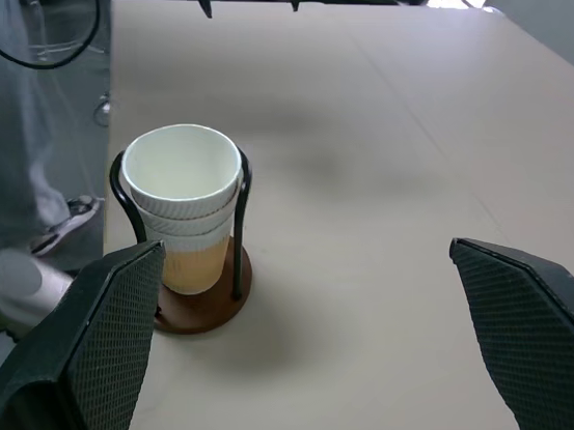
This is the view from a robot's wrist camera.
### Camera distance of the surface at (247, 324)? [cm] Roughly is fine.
32cm

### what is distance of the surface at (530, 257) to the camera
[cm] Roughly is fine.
8cm

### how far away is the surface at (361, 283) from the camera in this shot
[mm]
368mm

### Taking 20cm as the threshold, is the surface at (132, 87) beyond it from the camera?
Yes

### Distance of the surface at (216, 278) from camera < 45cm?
Yes

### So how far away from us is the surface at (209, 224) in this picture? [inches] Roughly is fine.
10in

